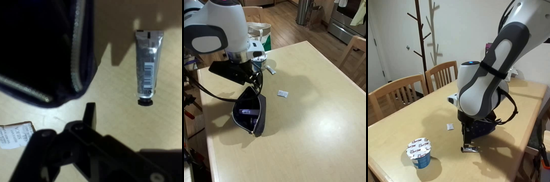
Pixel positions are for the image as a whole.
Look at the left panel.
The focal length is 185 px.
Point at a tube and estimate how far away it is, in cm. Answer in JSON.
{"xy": [147, 66], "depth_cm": 19.7}
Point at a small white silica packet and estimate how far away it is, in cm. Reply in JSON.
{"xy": [14, 135], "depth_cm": 23.5}
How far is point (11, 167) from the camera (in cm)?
25.8
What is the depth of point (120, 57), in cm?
20.3
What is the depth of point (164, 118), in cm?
23.5
